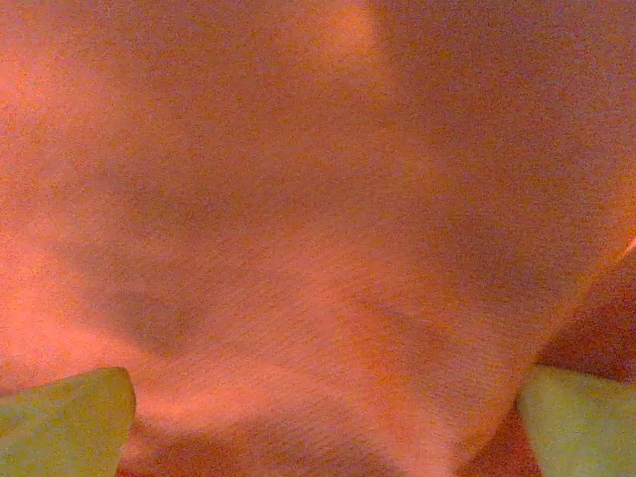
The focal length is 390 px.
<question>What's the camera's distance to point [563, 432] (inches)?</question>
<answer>3.1 in</answer>
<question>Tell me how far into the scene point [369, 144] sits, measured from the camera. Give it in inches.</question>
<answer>3.1 in</answer>
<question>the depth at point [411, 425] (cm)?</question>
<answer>9.4 cm</answer>
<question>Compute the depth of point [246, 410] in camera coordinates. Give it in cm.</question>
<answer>10.0 cm</answer>
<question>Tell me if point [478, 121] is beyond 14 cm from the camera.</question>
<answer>No</answer>
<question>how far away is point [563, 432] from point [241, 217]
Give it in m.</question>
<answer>0.081 m</answer>
